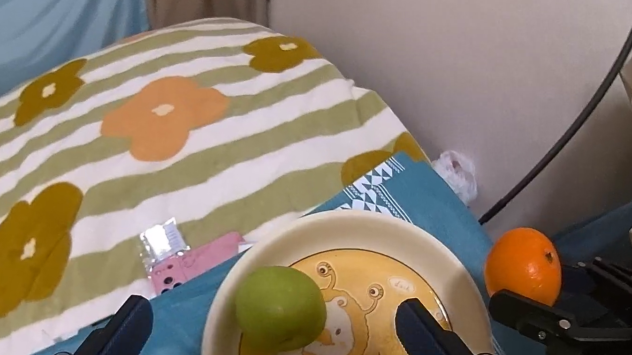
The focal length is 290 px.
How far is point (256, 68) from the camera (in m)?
0.691
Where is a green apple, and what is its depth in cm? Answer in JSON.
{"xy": [281, 311], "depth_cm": 14.5}
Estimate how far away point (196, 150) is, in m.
0.532
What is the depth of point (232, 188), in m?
0.488
